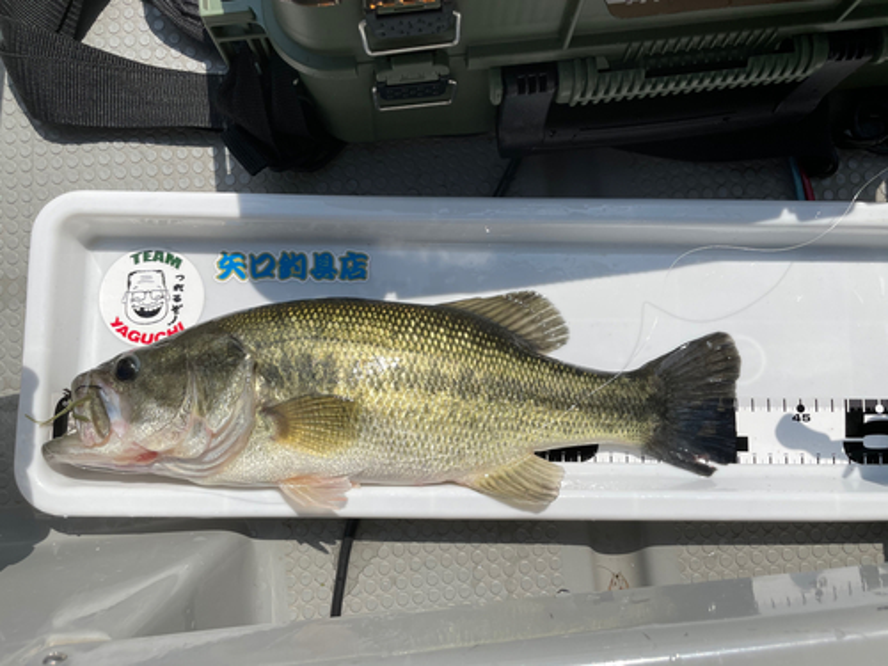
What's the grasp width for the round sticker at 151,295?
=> About 64 mm
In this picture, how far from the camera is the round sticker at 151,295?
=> About 477 mm
